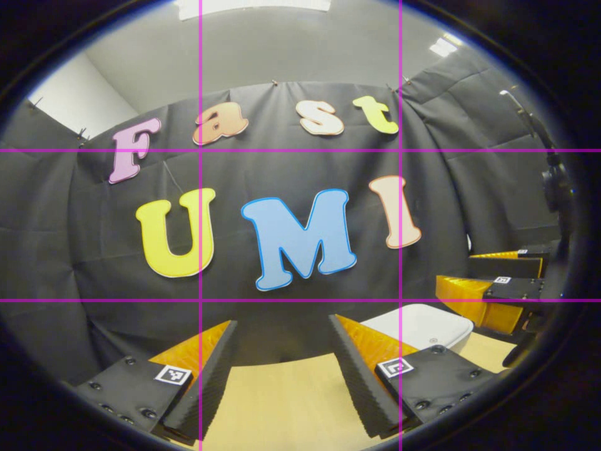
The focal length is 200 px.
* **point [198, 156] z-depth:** 0.550 m.
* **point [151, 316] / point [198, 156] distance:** 0.643 m.
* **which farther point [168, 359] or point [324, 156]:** Point [324, 156].
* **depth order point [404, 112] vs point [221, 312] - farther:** Point [404, 112].
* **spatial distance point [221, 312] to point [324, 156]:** 0.637 m.
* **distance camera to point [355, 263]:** 0.578 m.
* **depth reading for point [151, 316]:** 0.475 m.
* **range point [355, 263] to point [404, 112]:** 0.711 m.
